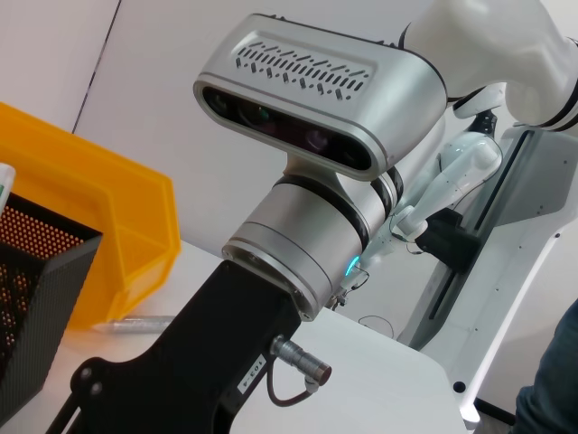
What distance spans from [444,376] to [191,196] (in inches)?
16.58

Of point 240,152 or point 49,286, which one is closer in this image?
point 49,286

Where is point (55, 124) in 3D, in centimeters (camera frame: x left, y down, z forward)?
(30.6, -12.8, 74.6)

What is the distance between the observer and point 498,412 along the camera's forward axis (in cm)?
279.8

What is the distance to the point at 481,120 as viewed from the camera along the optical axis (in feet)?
6.41

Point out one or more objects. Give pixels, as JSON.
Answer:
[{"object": "yellow bin", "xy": [109, 227]}, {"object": "square black mesh pen holder", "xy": [40, 281]}]

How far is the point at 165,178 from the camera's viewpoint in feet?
1.68

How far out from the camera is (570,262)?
2.63 metres

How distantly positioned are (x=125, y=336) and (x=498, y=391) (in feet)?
9.00

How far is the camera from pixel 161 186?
1.659 ft

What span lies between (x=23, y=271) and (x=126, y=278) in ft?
0.49

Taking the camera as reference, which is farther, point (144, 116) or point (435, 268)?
point (435, 268)

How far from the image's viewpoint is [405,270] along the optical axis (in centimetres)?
231.9

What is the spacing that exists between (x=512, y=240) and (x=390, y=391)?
1.47 meters

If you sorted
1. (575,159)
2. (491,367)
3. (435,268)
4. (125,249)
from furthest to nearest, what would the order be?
(491,367)
(435,268)
(575,159)
(125,249)

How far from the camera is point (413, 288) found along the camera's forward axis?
2330 millimetres

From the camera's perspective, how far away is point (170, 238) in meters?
0.51

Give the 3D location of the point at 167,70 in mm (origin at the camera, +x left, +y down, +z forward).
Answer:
(162, -207, 772)
